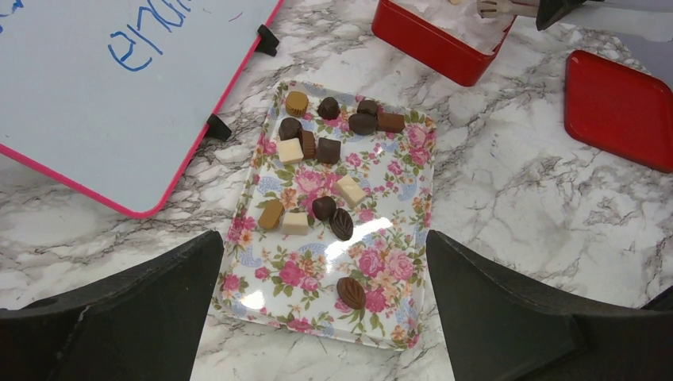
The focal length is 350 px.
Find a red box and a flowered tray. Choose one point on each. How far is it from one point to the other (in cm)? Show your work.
Red box: at (400, 28), depth ~ 49.0 cm
Flowered tray: at (276, 285), depth ~ 35.2 cm
Offset across the image ~ 36.4 cm
Depth offset = 49.0 - 35.2 = 13.8 cm
Total distance = sqrt(offset across the image**2 + depth offset**2) = sqrt(36.4**2 + 13.8**2) = 38.9 cm
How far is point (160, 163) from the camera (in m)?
0.343
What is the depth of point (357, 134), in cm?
44.1
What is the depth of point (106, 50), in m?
0.304
